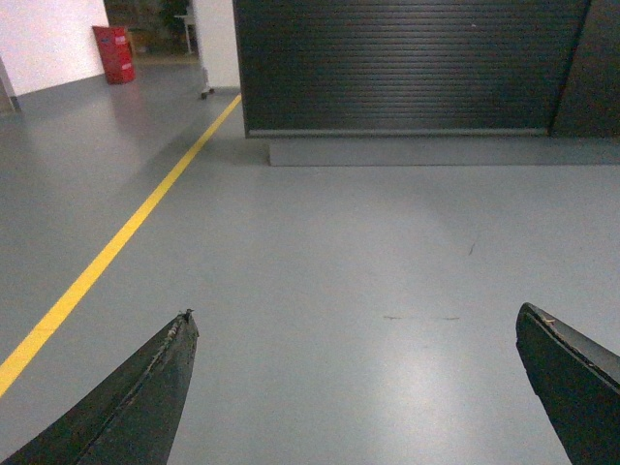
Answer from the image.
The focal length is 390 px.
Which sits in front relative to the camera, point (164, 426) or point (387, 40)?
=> Point (164, 426), by the look of it.
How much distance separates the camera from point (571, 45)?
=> 1.50 m.
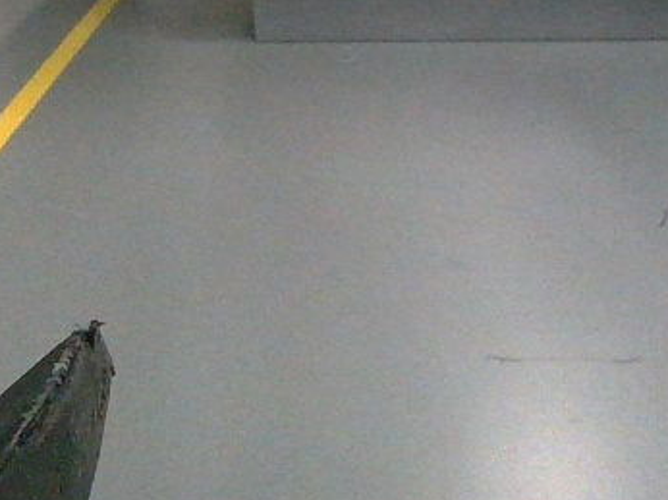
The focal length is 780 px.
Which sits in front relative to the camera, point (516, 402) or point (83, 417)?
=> Point (83, 417), by the look of it.
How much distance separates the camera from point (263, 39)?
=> 1.82 m.
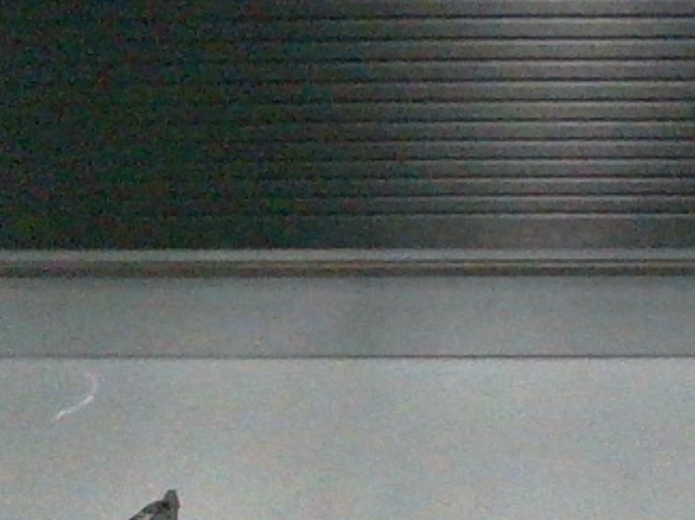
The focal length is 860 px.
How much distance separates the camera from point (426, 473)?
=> 1.01 m.
